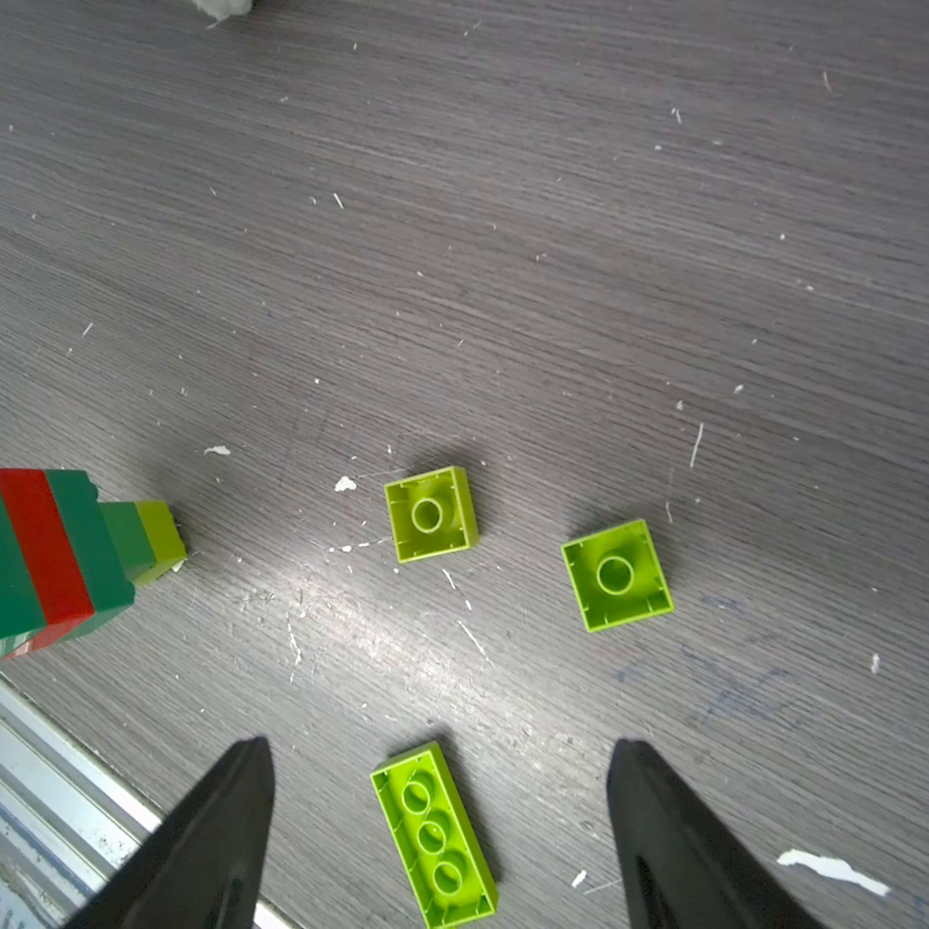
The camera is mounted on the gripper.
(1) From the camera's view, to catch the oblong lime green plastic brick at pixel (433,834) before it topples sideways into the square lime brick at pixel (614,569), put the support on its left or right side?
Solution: right
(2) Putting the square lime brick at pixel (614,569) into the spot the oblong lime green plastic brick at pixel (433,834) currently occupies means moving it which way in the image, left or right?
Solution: left
